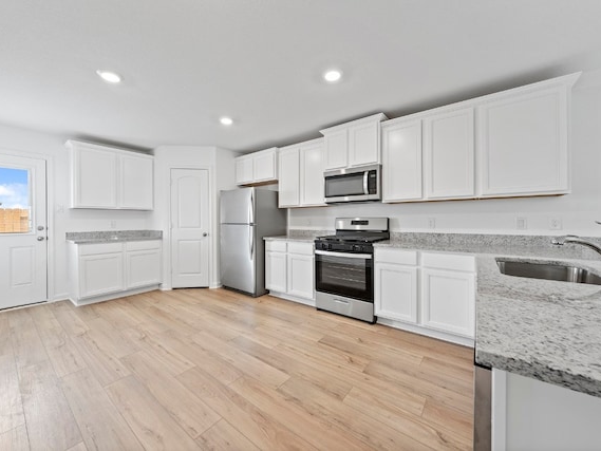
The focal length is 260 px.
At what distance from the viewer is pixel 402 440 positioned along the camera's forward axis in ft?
4.50

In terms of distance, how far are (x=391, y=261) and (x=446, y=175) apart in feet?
3.29

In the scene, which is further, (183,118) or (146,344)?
(183,118)

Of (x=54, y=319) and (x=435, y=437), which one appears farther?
(x=54, y=319)

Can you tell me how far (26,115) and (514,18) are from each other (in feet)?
15.2

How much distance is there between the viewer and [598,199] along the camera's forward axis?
7.32ft

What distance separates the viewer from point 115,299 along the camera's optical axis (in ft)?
12.0

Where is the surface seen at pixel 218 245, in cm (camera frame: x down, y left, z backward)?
(33, 138, -424)

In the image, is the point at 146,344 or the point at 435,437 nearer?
the point at 435,437

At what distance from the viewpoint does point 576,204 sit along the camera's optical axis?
2.30 meters

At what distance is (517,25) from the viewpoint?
1.67 metres

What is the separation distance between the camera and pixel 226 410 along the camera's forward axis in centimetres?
156

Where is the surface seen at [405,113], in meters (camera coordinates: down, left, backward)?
(-1.28, -1.18, -2.96)

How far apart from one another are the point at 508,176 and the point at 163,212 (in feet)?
14.6

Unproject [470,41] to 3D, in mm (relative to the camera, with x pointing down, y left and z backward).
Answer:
(-1265, -1166, -1801)

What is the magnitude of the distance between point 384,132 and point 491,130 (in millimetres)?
963

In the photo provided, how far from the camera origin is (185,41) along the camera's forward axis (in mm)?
1752

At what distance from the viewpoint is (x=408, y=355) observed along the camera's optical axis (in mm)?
2191

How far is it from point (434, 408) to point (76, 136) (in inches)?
201

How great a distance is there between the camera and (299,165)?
3.66m

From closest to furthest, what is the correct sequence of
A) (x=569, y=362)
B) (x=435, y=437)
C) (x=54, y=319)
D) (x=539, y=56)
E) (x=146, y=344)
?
(x=569, y=362) < (x=435, y=437) < (x=539, y=56) < (x=146, y=344) < (x=54, y=319)

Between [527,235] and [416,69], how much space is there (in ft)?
5.98

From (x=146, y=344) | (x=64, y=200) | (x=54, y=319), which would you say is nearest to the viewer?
(x=146, y=344)
